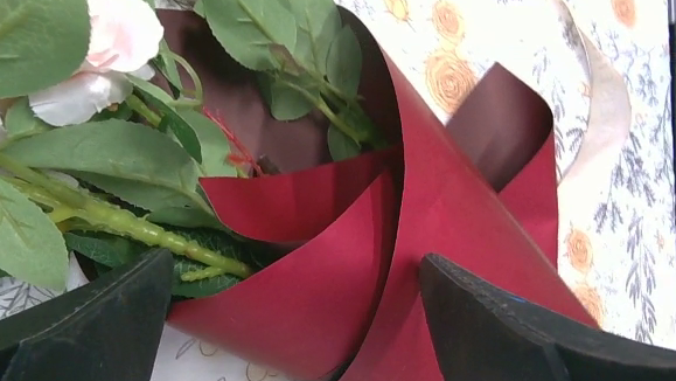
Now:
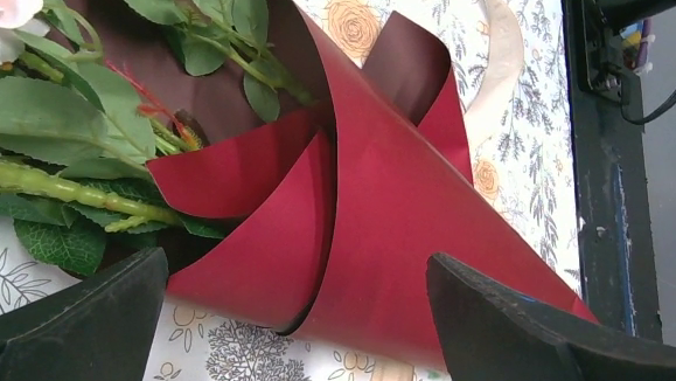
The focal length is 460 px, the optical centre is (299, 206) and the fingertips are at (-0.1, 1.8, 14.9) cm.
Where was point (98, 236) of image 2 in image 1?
[174, 285]
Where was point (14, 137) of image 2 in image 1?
[108, 177]
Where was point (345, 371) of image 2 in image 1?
out of view
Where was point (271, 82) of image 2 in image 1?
[356, 135]
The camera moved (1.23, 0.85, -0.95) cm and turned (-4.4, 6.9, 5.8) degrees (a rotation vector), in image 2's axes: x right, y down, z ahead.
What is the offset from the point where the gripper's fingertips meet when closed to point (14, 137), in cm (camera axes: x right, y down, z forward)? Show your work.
Match in image 1: (108, 177)
Lens distortion: small
Corrected for the turn = (108, 177) rotated by (4.4, -6.9, -5.8) degrees = (34, 162)
Shift in y = 162 - 137 = 25 px
Pixels from centre = 162 - 206 = -44 px
Depth = (focal length * move down - pixels from centre * move ahead) / shift = (460 * 0.85 - (-44) * (-0.95)) / 25 = (391 - 41.8) / 25 = 349.2 / 25 = 14.0 cm
Right of the camera = (x - centre x) * depth / focal length = (14 - 299) * 14.0 / 460 = -8.7 cm
Down from the camera = (y - centre y) * depth / focal length = (137 - 206) * 14.0 / 460 = -2.1 cm
Offset = (right, down, depth) - fingertips = (-8.7, -2.1, 14.0) - (-0.1, 1.8, 14.9) = (-8.6, -3.9, -0.9) cm
Would closing now pinch that exact spot? no
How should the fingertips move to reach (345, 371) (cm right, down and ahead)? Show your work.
Match in image 1: out of view, so can't triangulate
Estimated depth ≈ 24.4 cm
Right of the camera = (x - centre x) * depth / focal length = (345 - 299) * 24.4 / 460 = 2.4 cm
Down from the camera = (y - centre y) * depth / focal length = (371 - 206) * 24.4 / 460 = 8.8 cm
Offset = (right, down, depth) - fingertips = (2.4, 8.8, 24.4) - (-0.1, 1.8, 14.9) = (2.5, 7.0, 9.5) cm
Would closing now pinch that exact spot? no
